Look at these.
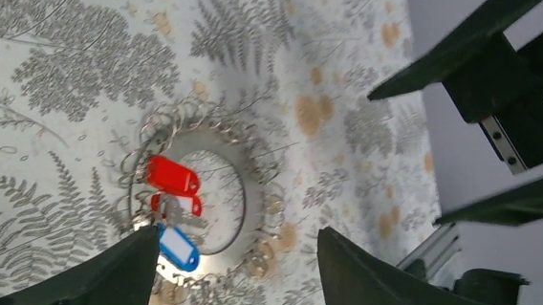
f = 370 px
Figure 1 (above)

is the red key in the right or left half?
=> Left
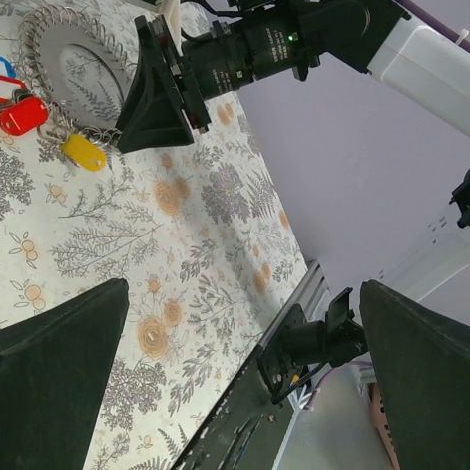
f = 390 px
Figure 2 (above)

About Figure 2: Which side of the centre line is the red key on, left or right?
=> Left
